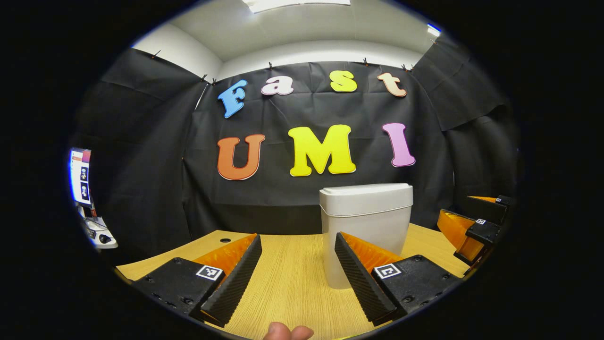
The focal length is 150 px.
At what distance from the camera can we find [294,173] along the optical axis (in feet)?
2.387

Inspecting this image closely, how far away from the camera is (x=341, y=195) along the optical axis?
0.236m

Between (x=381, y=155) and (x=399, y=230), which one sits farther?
(x=381, y=155)

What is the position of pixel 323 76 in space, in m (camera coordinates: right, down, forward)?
(0.154, -0.733, 0.801)

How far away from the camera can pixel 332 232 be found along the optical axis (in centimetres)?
24.4

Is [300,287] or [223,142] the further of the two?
[223,142]

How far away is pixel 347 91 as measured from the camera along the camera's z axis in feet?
2.549

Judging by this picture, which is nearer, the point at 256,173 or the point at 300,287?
the point at 300,287

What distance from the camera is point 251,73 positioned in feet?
2.772

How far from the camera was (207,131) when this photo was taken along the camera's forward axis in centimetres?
75.3

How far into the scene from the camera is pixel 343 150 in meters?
0.728

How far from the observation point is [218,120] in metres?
0.795

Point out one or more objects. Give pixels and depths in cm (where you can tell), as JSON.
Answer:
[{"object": "wooden table", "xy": [288, 279], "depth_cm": 31.2}, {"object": "stand", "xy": [81, 177]}, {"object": "white desktop garbage bin", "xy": [365, 226], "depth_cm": 22.7}]

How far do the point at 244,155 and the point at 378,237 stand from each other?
0.733m

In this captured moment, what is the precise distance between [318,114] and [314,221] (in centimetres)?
63.1

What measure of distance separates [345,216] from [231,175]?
2.207ft

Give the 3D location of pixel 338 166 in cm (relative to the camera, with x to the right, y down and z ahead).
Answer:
(18.5, -4.1, 71.9)

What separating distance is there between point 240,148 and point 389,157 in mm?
800
